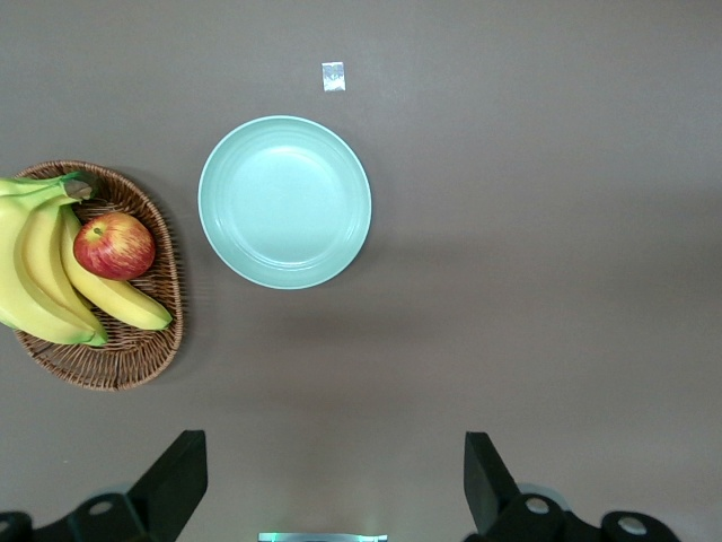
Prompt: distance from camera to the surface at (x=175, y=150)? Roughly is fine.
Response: 20 inches.

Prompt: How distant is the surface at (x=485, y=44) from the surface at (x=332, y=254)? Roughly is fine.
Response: 12 inches.

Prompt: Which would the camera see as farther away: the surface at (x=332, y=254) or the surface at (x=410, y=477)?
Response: The surface at (x=410, y=477).

